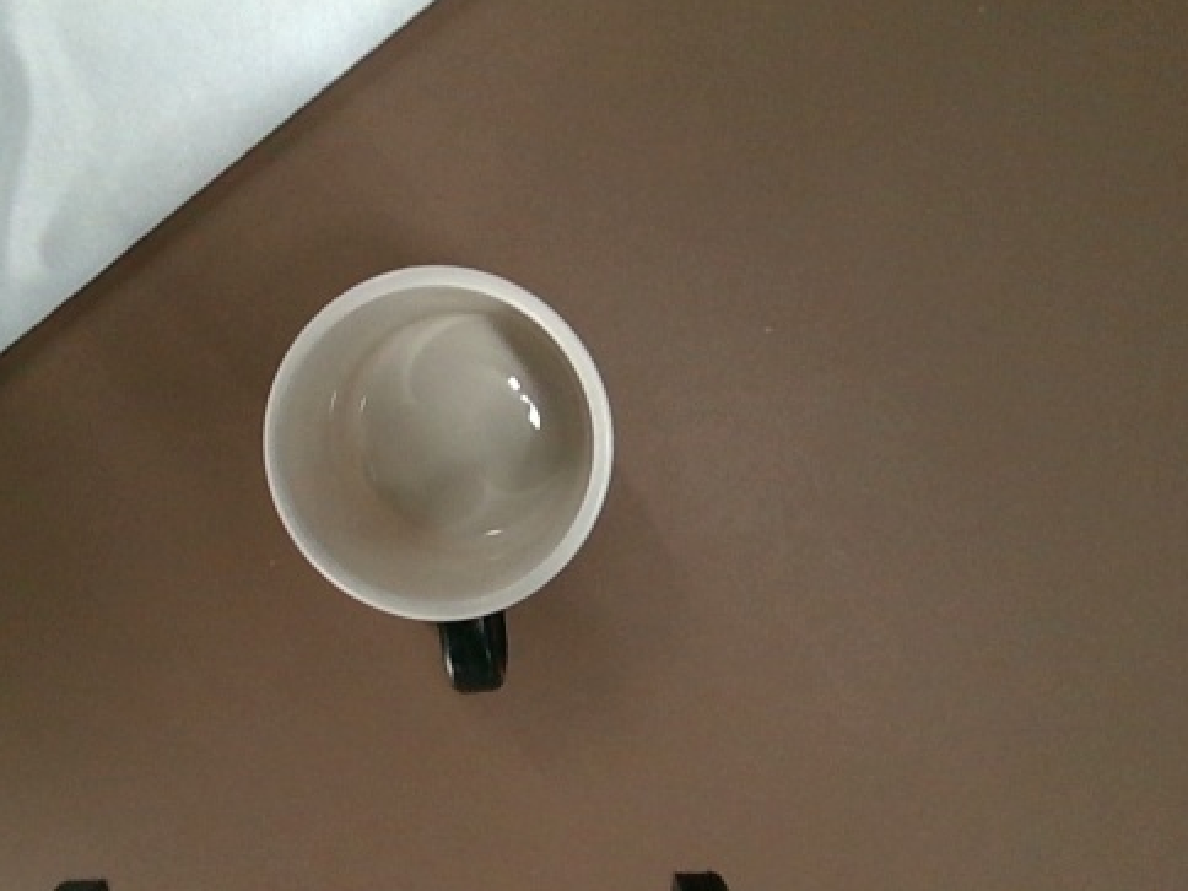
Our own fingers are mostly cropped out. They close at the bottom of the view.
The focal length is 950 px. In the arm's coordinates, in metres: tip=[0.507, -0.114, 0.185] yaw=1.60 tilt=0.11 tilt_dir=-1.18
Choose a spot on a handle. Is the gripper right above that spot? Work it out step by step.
Handle: at (470, 644)
Where the gripper would land: (469, 647)
Error right in the image ≈ 0.000 m
Error up in the image ≈ 0.001 m
Image right, in the arm's axes = (cos(yaw), sin(yaw)) = (cos(1.60), sin(1.60)) = (-0.029, 1.000)
Image up, in the arm's axes = (-sin(yaw), cos(yaw)) = (-1.000, -0.029)
Move = error right × image right + error up × image up = 0.000 × (-0.029, 1.000) + 0.001 × (-1.000, -0.029) = (-0.001, 0.000) m
Goal = tip + move = (0.507, -0.114) + (-0.001, 0.000) = (0.506, -0.114) m
Distance to move = √((-0.001)² + 0.000²) = 0.001 m
Lined up (within 0.02 m)? 0.001 < 0.02, so yes
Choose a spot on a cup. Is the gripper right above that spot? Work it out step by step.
Cup: at (438, 447)
Where the gripper would land: (469, 647)
Error right in the image ≈ -0.012 m
Error up in the image ≈ 0.065 m
Image right, in the arm's axes = (cos(yaw), sin(yaw)) = (cos(1.60), sin(1.60)) = (-0.029, 1.000)
Image up, in the arm's axes = (-sin(yaw), cos(yaw)) = (-1.000, -0.029)
Move = error right × image right + error up × image up = -0.012 × (-0.029, 1.000) + 0.065 × (-1.000, -0.029) = (-0.065, -0.014) m
Goal = tip + move = (0.507, -0.114) + (-0.065, -0.014) = (0.442, -0.128) m
Distance to move = √((-0.065)² + (-0.014)²) = 0.066 m
Lined up (within 0.02 m)? 0.066 ≥ 0.02, so no
